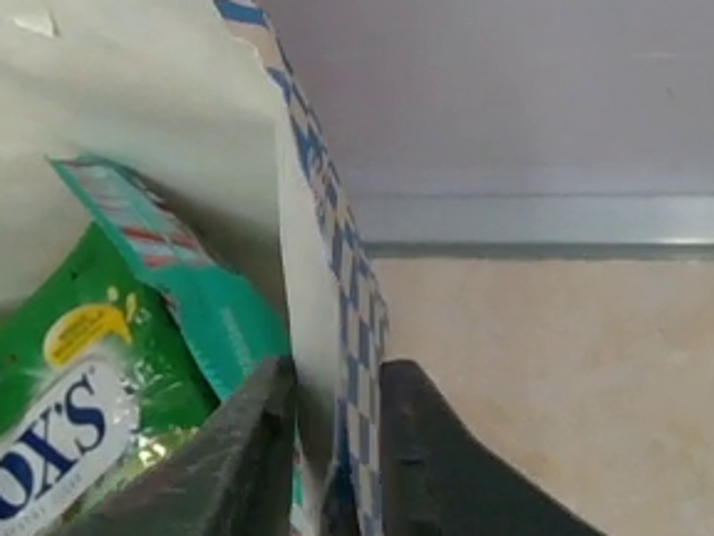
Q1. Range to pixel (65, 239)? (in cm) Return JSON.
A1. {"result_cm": 29.2}

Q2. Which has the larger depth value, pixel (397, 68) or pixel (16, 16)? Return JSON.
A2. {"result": "pixel (397, 68)"}

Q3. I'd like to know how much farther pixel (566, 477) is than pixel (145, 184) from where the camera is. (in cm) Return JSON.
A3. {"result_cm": 11.1}

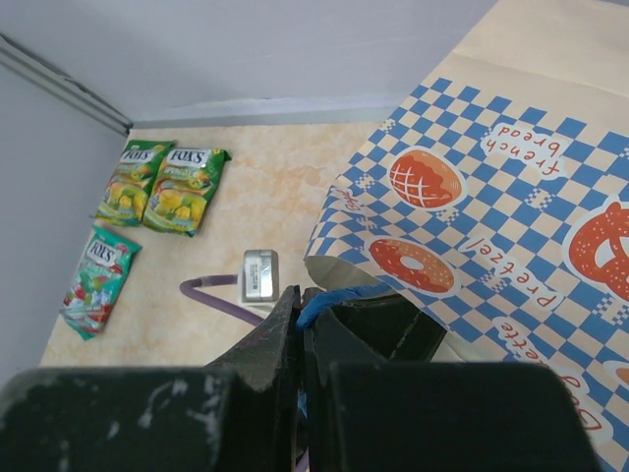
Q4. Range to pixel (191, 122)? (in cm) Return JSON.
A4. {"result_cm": 68.7}

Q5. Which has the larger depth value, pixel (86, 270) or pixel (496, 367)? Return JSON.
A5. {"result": "pixel (86, 270)"}

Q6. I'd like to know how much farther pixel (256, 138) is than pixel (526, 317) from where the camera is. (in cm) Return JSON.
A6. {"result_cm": 41.6}

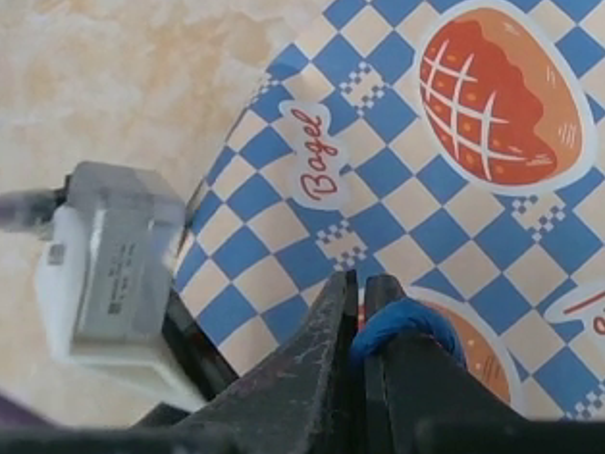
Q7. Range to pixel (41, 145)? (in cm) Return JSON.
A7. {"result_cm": 45.1}

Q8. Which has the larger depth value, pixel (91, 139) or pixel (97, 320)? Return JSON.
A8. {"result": "pixel (91, 139)"}

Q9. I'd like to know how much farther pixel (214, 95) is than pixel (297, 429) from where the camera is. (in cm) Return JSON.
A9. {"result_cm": 33.4}

